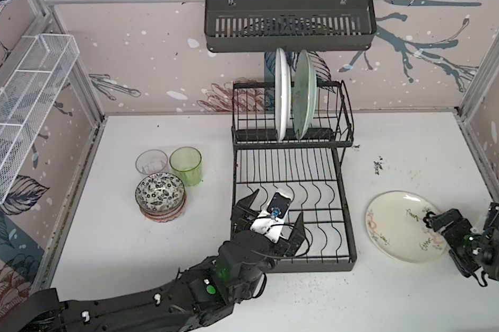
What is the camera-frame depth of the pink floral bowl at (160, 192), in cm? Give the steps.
Edge pixels: (160, 172), (160, 212)
True span ≈ 10.3 cm
Apparent span = 212 − 172 = 40 px
Focal length ≈ 390 px
Distance = focal length × true span ÷ apparent span = 390 × 10.3 ÷ 40 = 100.4 cm
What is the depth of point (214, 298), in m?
0.590
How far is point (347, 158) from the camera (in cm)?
112.7
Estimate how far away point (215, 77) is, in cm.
117.8
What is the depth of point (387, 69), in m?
1.168
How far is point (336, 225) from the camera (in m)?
0.959
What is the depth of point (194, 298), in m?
0.570
